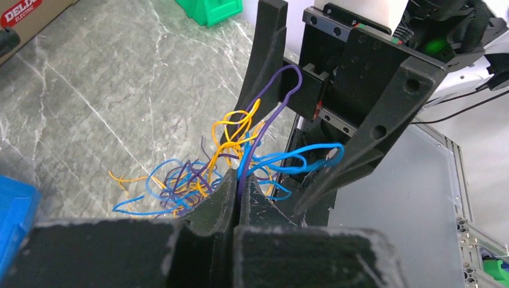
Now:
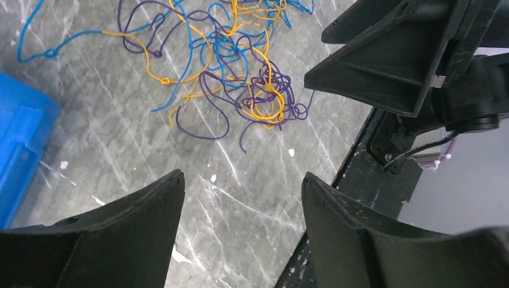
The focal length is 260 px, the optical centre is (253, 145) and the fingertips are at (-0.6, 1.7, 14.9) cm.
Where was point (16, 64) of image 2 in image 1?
[0, 171]
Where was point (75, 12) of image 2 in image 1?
[43, 125]
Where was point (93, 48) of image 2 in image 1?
[60, 146]
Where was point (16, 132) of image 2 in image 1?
[13, 217]
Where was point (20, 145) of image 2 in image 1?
[16, 226]
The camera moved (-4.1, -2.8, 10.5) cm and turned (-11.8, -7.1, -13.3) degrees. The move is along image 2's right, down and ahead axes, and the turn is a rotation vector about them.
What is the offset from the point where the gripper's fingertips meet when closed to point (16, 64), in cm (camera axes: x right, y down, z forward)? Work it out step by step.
In image 1: (0, 171)
Lens distortion: small
Without the rotation = (0, 171) rotated by (11.8, 7.1, 13.3) degrees = (58, 67)
Disparity in x = 58 - 16 = 42 px
Pixels from centre = 58 - 253 = -195 px
Depth = (focal length * move right - pixels from centre * move ahead) / disparity = (260 * (-4.1) - (-195) * 10.5) / 42 = (-1066 - (-2047.5)) / 42 = 981.5 / 42 = 23.4 cm
Right of the camera ≈ -21.7 cm
Down from the camera ≈ -7.4 cm
Offset = (right, down, depth) - fingertips = (-21.7, -7.4, 23.4) - (-0.6, 1.7, 14.9) = (-21.1, -9.1, 8.5) cm
Would closing now pinch that exact spot? no
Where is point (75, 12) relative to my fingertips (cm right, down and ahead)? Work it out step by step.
In image 1: (43, 125)
Lens distortion: small, but the parallax is too slight for a reliable depth
Depth ≈ 26.1 cm
Right of the camera ≈ -18.1 cm
Down from the camera ≈ -13.5 cm
Offset = (right, down, depth) - fingertips = (-18.1, -13.5, 26.1) - (-0.6, 1.7, 14.9) = (-17.5, -15.2, 11.2) cm
Would closing now pinch that exact spot? no
